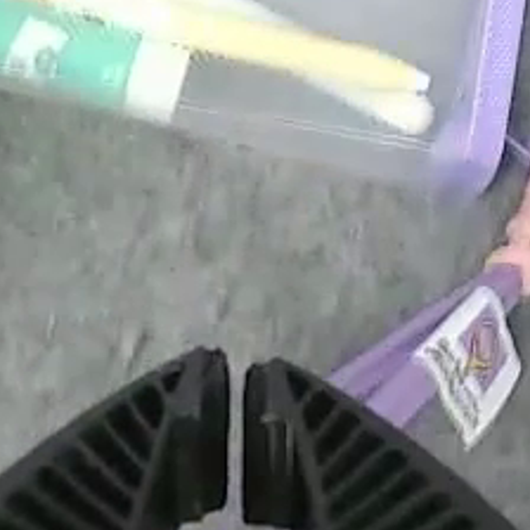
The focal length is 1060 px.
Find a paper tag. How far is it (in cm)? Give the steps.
Location: (469, 353)
Endpoints: (435, 389), (513, 345)
Span in pixels = sqrt((513 - 435)**2 + (389 - 345)**2) = 90 px
Real span ~ 2.5 cm
Distance = focal length * real span / span in pixels = 1060 * 2.5 / 90 = 29.4 cm
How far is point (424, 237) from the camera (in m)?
0.293
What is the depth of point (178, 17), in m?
0.283
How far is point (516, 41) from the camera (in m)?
0.283
